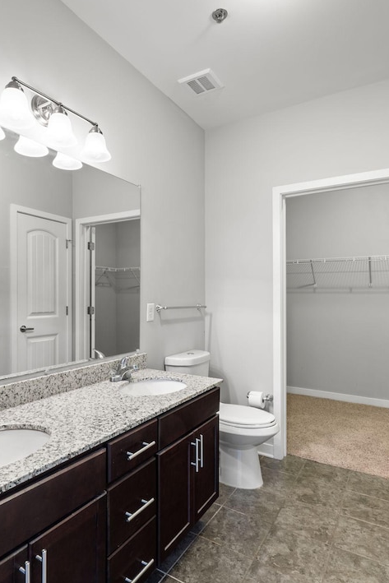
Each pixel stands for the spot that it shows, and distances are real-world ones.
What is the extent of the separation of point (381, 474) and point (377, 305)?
6.48 feet

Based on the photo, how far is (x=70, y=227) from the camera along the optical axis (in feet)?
5.87

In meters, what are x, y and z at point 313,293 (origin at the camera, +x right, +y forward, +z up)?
(1.42, 4.46, -0.03)

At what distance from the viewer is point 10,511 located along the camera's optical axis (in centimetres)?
90

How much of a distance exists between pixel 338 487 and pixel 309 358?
2.13 m

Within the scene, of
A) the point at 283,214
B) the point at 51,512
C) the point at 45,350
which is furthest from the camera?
the point at 283,214

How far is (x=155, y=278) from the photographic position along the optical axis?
8.10ft

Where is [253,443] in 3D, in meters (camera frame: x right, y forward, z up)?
(0.37, 2.35, -0.96)

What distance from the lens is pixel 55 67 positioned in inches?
67.2

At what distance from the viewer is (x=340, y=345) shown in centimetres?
431

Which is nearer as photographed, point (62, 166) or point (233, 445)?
point (62, 166)

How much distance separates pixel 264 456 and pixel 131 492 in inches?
69.5

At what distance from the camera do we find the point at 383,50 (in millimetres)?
2194

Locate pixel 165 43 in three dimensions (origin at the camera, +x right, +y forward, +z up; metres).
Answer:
(-0.17, 2.05, 1.42)

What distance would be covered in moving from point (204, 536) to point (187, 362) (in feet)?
3.28

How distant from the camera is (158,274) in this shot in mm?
2496

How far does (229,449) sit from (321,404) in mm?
2090

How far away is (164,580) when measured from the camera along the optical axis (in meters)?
1.61

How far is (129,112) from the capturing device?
87.3 inches

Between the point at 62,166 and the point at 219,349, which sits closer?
the point at 62,166

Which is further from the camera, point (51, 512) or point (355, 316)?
point (355, 316)

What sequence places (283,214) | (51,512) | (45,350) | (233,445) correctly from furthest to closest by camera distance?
(283,214)
(233,445)
(45,350)
(51,512)

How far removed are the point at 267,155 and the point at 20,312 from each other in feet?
7.23
